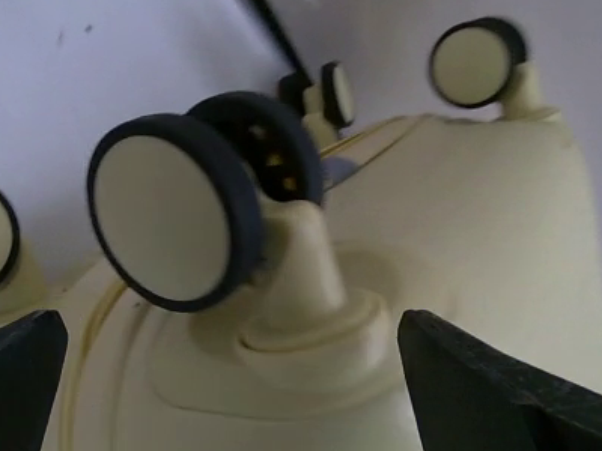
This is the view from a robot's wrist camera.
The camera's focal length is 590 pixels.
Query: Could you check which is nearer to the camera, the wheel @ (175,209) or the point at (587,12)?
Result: Should be the wheel @ (175,209).
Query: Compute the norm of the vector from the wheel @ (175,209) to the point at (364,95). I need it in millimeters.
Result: About 433 millimeters.
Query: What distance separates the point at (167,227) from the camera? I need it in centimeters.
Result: 15.9 centimeters, roughly.
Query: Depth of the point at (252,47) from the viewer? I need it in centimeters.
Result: It's about 46.7 centimeters away.
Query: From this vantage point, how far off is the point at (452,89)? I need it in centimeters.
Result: 37.2 centimeters.
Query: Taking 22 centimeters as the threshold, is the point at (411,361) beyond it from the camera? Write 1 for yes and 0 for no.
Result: 0
